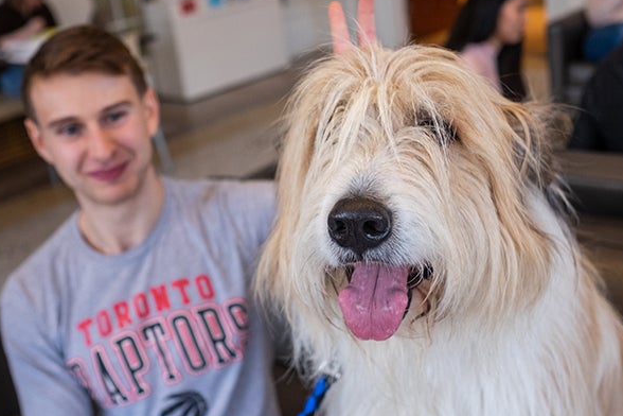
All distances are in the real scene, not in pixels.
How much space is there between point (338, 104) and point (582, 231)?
0.71m

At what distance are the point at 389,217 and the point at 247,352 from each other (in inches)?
25.2

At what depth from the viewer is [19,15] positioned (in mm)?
5363

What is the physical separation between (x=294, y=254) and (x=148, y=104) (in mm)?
638

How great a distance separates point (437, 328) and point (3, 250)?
3.54 m

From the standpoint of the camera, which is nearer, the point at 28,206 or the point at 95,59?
the point at 95,59

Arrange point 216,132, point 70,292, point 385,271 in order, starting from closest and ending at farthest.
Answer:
point 385,271 → point 70,292 → point 216,132

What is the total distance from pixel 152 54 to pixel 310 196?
6.49 meters

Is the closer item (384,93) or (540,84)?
(384,93)

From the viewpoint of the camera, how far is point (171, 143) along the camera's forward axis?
5669mm

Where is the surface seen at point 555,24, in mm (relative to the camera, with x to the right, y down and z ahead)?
(1460, -1093, 4227)

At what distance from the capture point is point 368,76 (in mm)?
1087

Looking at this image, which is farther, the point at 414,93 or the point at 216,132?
the point at 216,132

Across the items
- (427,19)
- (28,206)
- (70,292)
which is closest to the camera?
(70,292)

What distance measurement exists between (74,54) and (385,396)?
86 cm

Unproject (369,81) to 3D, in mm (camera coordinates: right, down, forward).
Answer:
(88, -194, 1080)

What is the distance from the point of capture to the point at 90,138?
53.5 inches

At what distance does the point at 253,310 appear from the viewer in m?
1.46

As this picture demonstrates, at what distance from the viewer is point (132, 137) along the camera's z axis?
1399 mm

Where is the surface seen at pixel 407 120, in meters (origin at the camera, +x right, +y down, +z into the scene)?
(0.15, -0.13, 1.08)

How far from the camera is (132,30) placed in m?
7.34

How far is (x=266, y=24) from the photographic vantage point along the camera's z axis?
751cm

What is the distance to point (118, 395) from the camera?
4.47 feet
